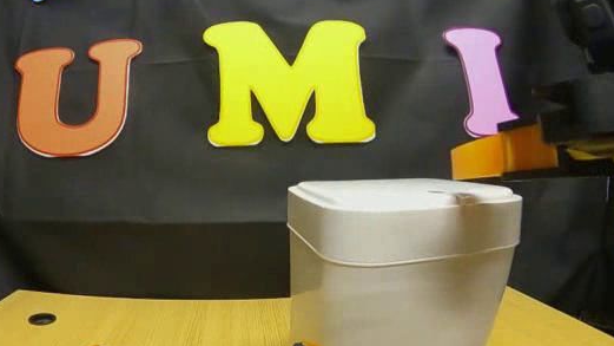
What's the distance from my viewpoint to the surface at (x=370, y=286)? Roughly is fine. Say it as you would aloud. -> twenty-six centimetres
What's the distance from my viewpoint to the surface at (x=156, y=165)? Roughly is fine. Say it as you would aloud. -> sixty-seven centimetres
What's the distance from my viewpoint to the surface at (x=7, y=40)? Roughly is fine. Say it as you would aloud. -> fifty-nine centimetres
